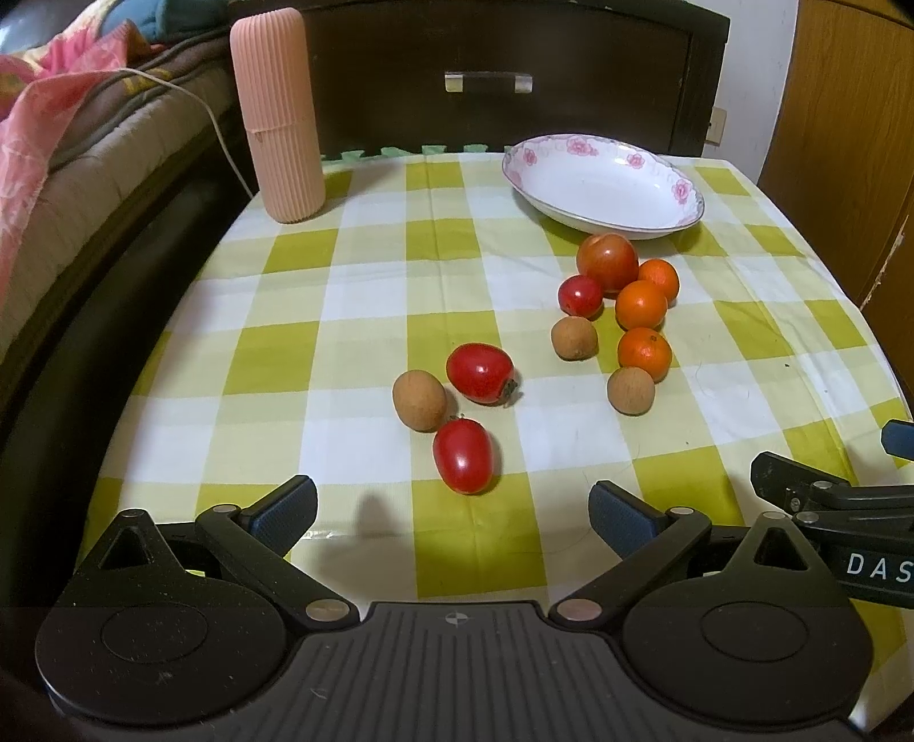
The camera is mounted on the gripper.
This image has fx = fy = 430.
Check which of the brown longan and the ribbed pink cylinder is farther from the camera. ribbed pink cylinder
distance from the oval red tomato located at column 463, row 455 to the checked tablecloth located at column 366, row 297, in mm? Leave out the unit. 146
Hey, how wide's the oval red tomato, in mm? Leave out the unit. 29
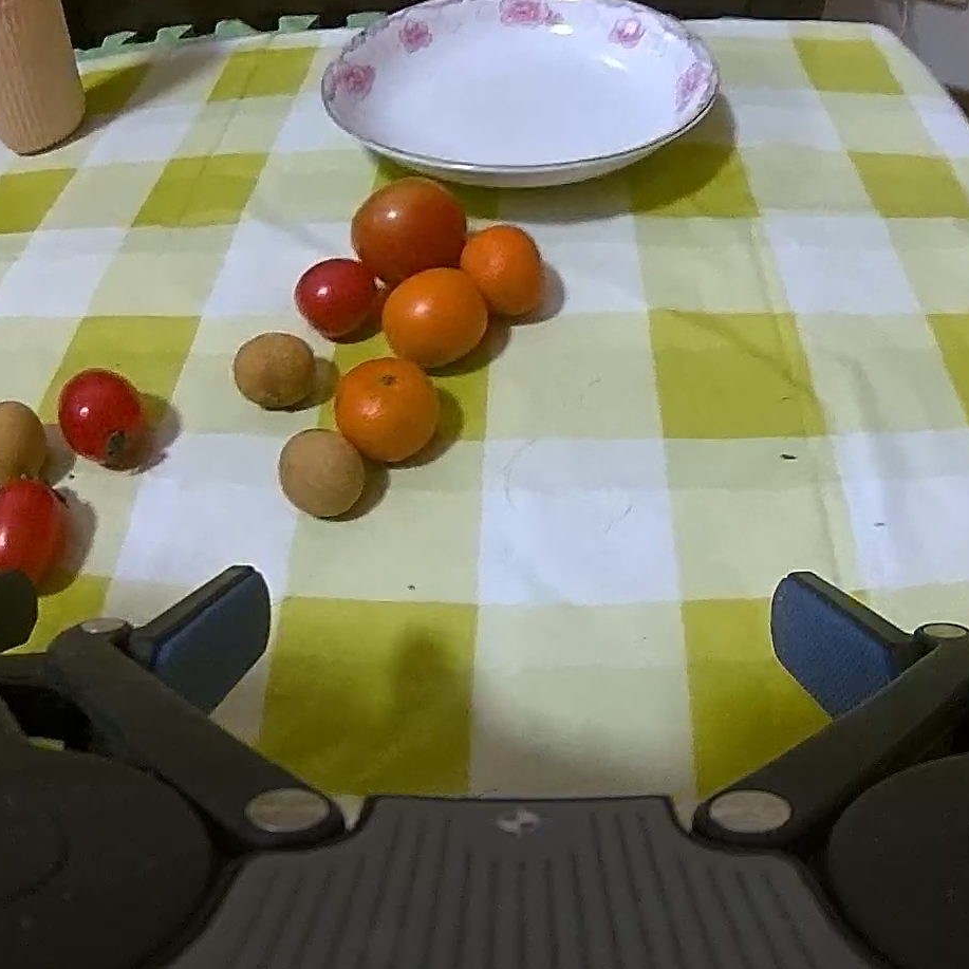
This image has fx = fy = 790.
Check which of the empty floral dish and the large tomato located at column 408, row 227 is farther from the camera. empty floral dish
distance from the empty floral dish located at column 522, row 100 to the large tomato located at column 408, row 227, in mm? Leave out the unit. 142
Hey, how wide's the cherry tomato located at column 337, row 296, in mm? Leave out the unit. 28
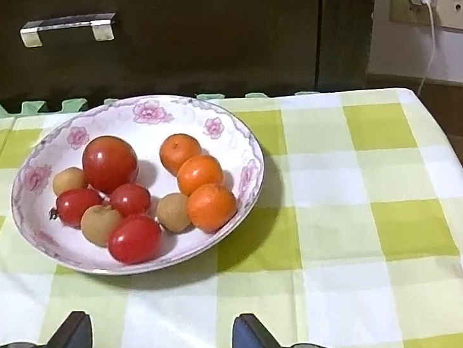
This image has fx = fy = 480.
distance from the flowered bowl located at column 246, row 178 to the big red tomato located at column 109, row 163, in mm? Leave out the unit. 99
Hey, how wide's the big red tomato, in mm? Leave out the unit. 39
